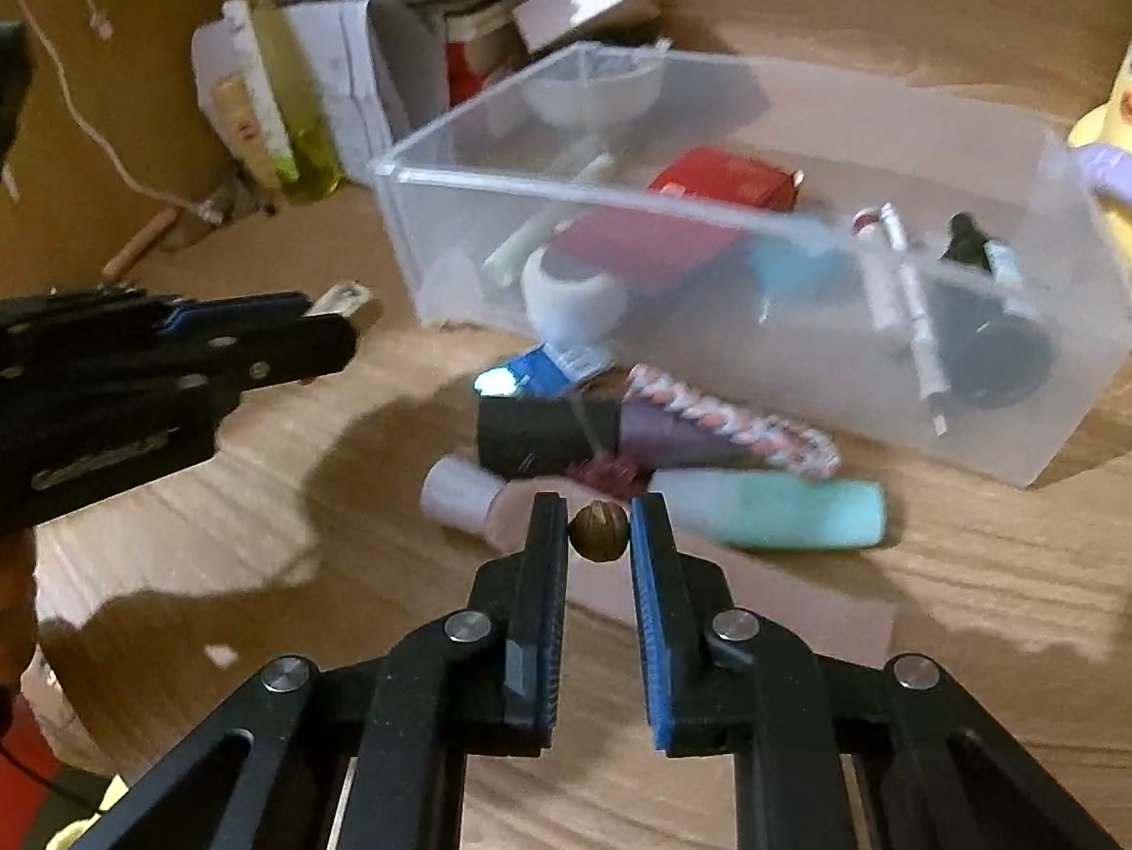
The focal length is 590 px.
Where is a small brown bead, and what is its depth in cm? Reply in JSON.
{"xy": [599, 532], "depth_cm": 11.9}
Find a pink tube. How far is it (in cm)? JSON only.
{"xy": [507, 504], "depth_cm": 16.5}
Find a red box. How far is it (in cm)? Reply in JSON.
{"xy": [721, 180], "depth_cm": 25.4}
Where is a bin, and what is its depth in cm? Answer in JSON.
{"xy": [1030, 423], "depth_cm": 14.1}
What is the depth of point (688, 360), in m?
0.20
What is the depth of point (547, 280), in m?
0.20
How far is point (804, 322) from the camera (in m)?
0.16
